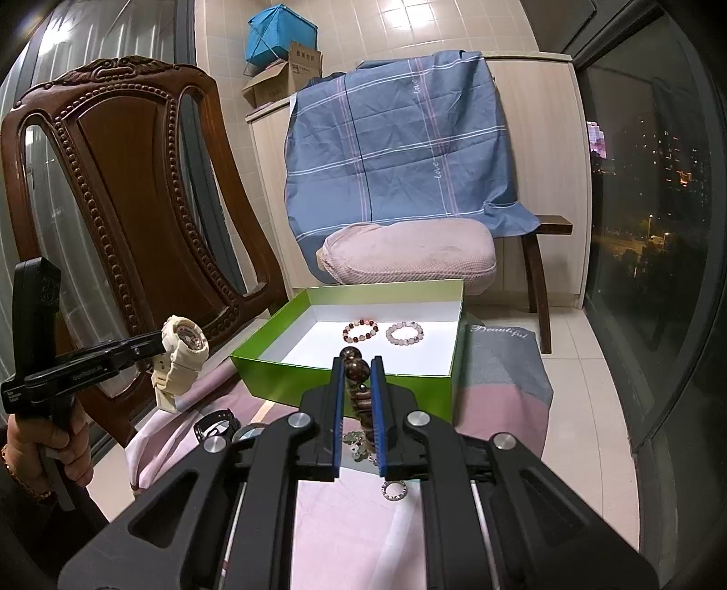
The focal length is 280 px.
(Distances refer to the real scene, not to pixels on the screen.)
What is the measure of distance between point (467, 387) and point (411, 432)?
0.252m

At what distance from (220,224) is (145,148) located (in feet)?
3.640

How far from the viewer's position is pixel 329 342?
44.9cm

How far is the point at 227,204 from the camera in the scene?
444mm

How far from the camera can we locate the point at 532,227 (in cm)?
74.4

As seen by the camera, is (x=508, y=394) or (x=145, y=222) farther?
(x=145, y=222)

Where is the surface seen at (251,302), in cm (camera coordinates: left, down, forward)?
(18.3, 1.2, 45.1)

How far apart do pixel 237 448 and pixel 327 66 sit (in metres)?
1.832

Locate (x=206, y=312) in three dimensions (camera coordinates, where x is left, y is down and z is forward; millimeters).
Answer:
(232, 25, 381)

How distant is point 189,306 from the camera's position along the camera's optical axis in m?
0.358

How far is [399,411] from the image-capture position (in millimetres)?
82

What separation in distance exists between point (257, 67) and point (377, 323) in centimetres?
160.0

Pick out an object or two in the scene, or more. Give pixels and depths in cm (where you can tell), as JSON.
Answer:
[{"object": "dark watch", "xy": [216, 425], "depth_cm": 30.2}, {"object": "small silver ring", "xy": [395, 490]}, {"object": "carved wooden chair", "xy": [122, 190]}, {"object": "pink cushion", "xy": [409, 258], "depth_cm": 50.2}, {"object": "cardboard boxes", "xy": [282, 77], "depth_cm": 109.7}, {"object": "brown bead bracelet", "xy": [357, 381]}]

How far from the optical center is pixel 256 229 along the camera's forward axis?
0.476 meters

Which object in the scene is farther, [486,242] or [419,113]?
[419,113]

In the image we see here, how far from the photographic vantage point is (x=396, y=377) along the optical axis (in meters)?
0.239

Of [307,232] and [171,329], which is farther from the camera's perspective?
[307,232]

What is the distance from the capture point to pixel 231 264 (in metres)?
1.383
